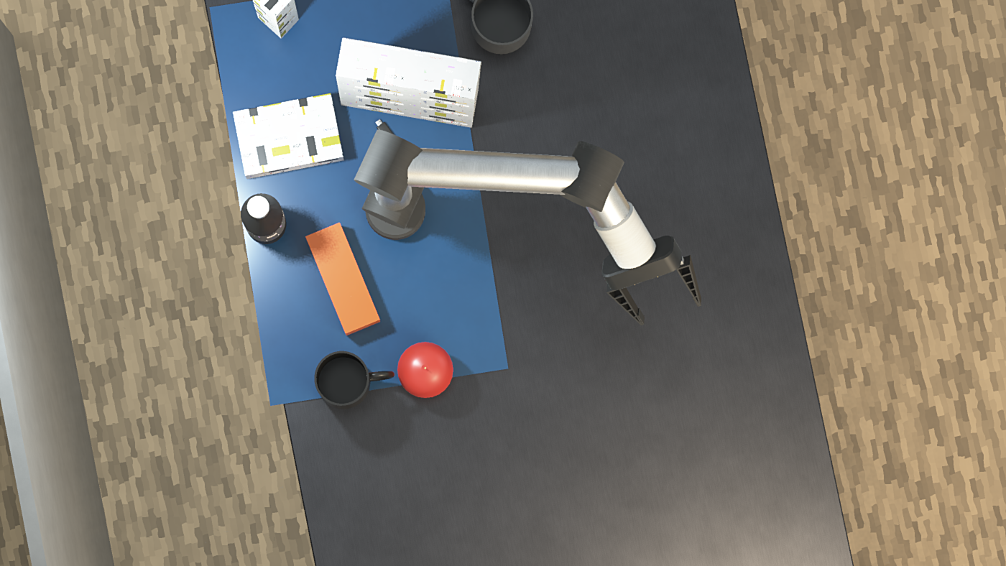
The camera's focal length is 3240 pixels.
Euclidean the box near (288, 136)–the block near (343, 279) (metres) ... 0.2
the surface at (307, 127) range from camera (metres) ... 4.8
the block near (343, 279) camera distance (metres) ... 4.8
the bottle near (263, 218) distance from lens (metres) ... 4.6
distance the surface at (507, 35) to the bottle near (263, 218) (metres) ... 0.5
nearer item, the surface at (220, 133) vs the box near (288, 136) ... box near (288, 136)
depth at the surface at (352, 327) (metres) ... 4.8
the surface at (220, 133) distance from the surface at (139, 509) (metres) ... 0.7
